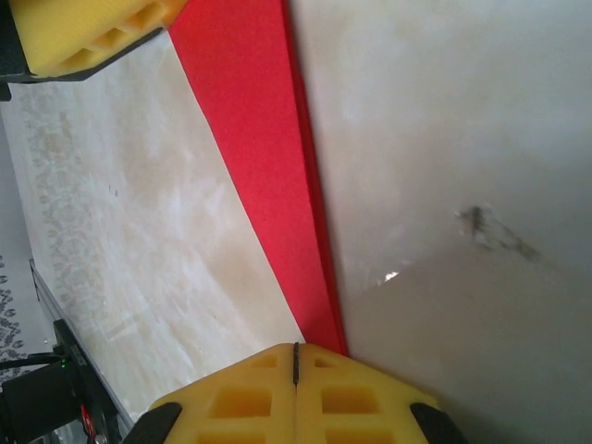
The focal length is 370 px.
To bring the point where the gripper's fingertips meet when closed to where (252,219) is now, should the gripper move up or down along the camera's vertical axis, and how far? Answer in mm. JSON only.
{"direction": "up", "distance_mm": 37}

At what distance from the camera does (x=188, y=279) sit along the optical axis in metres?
0.142

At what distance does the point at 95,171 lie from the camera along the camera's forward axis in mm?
208

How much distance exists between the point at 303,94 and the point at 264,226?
0.113ft

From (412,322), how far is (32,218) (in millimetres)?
545

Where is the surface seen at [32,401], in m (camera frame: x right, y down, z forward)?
(-0.244, 0.163, 0.333)

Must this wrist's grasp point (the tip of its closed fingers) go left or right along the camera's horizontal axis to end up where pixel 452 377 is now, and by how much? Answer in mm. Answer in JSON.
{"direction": "right", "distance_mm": 28}

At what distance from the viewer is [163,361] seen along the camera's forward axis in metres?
0.186

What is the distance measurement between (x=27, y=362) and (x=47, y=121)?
0.249 metres

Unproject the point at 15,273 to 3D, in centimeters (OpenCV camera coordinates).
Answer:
(-45.2, 7.6, 57.9)

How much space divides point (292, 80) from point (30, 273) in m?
0.686

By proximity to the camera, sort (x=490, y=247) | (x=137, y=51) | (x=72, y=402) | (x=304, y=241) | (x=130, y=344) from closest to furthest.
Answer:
(x=490, y=247), (x=304, y=241), (x=137, y=51), (x=130, y=344), (x=72, y=402)

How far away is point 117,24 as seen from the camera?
94 millimetres

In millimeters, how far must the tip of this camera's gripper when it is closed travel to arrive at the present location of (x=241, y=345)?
33

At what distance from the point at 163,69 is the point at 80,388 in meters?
0.352

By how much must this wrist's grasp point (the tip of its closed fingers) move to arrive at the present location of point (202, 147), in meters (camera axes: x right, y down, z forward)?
(-0.030, -0.060, 0.021)

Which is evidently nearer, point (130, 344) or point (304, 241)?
point (304, 241)

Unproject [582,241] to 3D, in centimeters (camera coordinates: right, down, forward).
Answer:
(3.8, 0.2, 4.7)

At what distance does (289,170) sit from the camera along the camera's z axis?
0.082 metres

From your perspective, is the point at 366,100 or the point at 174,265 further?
the point at 174,265

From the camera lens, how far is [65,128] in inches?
9.49

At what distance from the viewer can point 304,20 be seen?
0.074 meters

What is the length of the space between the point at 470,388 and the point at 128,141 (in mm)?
157

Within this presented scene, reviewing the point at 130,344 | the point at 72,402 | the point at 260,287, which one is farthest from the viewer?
the point at 72,402

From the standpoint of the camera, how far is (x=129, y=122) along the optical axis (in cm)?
15.5

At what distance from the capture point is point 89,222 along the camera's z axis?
0.800 ft

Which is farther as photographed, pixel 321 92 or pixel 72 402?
pixel 72 402
